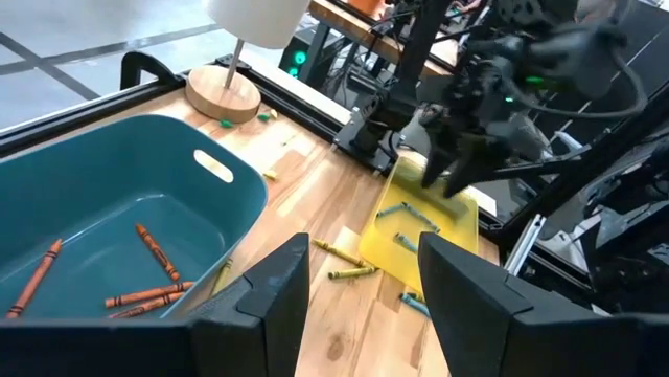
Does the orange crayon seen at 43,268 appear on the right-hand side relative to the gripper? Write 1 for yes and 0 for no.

0

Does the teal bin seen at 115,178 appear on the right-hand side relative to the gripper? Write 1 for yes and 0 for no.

0

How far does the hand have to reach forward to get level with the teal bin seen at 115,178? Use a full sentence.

Along the tool axis, the teal bin seen at 115,178 sits beyond the tool tip by 287 millimeters.

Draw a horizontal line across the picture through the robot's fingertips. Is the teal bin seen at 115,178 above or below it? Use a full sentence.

In the picture, the teal bin seen at 115,178 is above the robot's fingertips.

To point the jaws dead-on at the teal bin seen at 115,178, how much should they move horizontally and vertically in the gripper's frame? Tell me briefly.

It's 277 millimeters to the left and 68 millimeters down.

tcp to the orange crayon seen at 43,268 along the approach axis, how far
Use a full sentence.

The gripper's remaining advance to be level with the orange crayon seen at 43,268 is 193 millimeters.

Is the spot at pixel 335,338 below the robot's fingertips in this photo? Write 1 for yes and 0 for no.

1.

